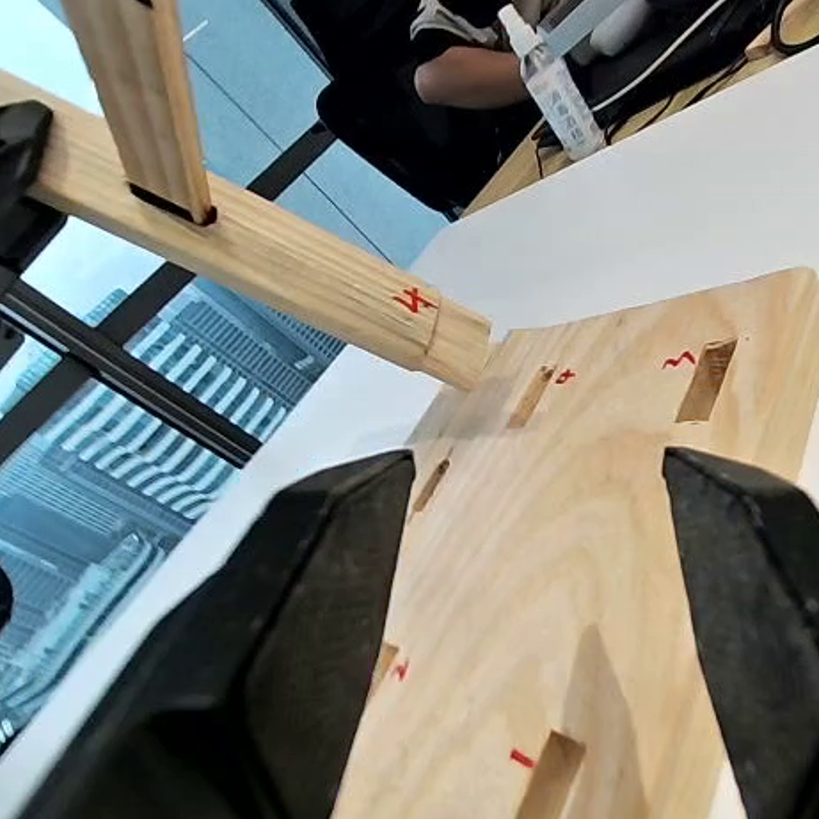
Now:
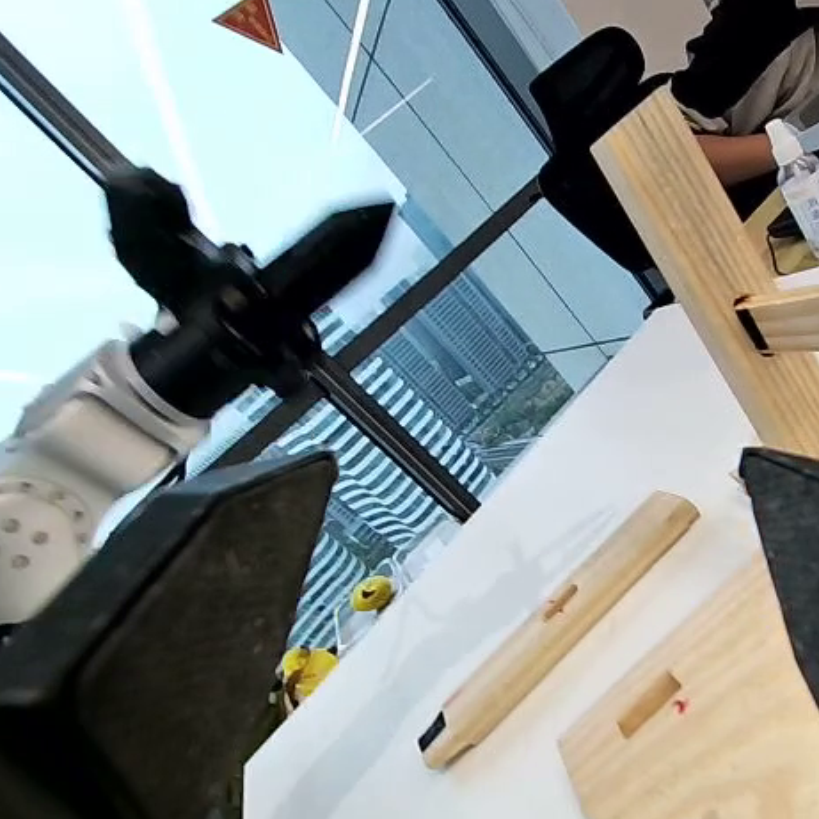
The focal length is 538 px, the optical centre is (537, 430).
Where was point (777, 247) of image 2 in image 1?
[544, 158]
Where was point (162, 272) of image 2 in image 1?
out of view
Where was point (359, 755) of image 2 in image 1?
hidden
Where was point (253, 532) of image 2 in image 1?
on the gripper
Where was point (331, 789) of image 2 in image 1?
hidden
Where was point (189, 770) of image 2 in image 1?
on the gripper
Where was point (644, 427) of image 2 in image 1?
hidden
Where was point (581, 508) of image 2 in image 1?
[350, 428]
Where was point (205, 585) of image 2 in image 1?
on the gripper
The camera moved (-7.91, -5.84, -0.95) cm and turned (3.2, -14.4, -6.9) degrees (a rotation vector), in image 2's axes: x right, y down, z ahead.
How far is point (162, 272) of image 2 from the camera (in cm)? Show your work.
Same point in image 1: out of view, so can't triangulate
Depth by eye ≈ 23.6 cm
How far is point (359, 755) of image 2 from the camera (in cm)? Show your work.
Same point in image 1: hidden, so can't triangulate
Depth by eye ≈ 43.0 cm
